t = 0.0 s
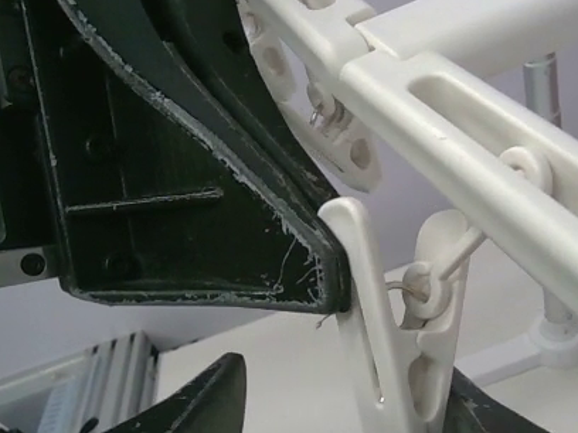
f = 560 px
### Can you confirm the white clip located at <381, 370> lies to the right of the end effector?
yes

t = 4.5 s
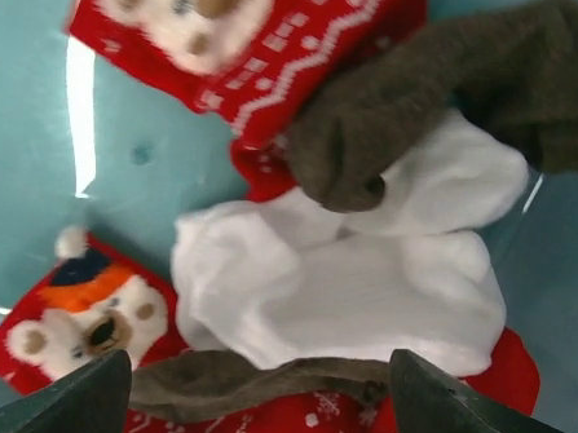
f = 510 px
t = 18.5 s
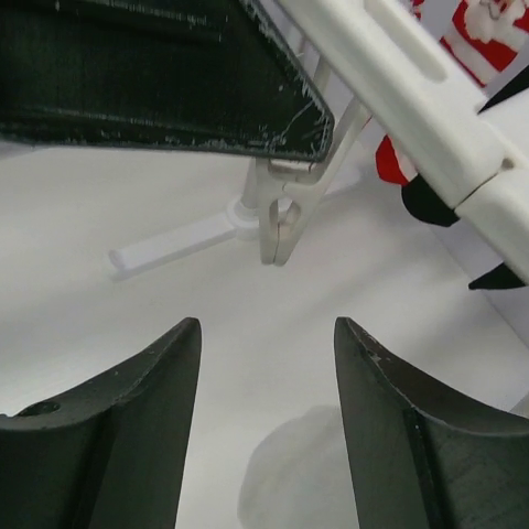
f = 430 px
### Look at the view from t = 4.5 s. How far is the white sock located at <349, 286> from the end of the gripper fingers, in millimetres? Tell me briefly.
Roughly 58mm.

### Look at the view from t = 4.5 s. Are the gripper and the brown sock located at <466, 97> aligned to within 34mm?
no

